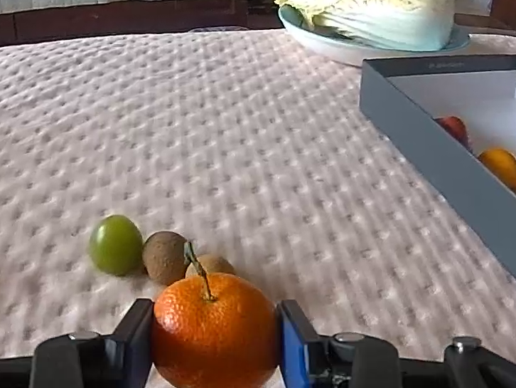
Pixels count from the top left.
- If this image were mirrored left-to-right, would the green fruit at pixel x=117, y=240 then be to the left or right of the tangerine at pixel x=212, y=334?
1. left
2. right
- 2. right
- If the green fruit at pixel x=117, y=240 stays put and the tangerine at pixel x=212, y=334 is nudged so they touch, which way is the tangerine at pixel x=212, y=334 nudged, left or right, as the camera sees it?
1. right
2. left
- 2. left
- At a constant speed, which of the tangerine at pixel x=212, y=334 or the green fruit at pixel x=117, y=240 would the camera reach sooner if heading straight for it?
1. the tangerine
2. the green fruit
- 1. the tangerine
